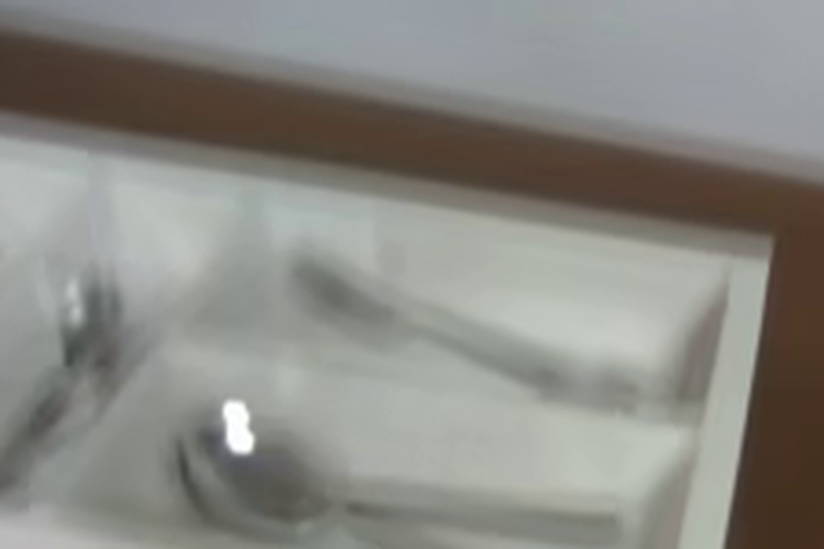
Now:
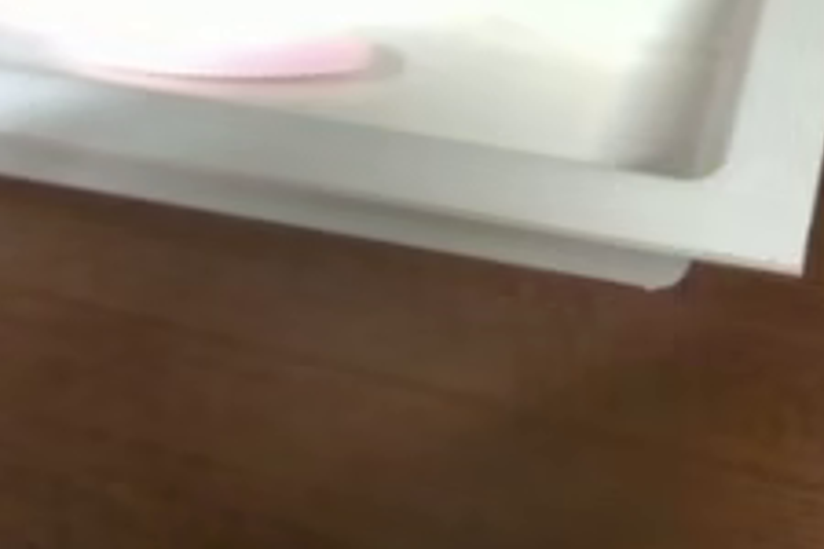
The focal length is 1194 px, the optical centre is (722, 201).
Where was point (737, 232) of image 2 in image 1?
out of view
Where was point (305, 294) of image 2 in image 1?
out of view
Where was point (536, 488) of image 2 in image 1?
out of view
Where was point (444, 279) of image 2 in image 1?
out of view
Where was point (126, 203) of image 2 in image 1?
out of view
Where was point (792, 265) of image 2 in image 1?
out of view
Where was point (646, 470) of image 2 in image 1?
out of view
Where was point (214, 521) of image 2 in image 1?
out of view
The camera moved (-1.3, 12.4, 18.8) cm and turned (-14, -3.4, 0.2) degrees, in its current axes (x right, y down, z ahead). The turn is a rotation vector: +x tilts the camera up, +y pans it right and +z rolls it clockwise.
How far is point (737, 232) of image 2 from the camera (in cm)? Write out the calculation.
Same point in image 1: out of view, so can't triangulate
Depth ~ 20.1 cm
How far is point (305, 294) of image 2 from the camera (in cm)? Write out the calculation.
Same point in image 1: out of view, so can't triangulate
Depth ~ 25.3 cm
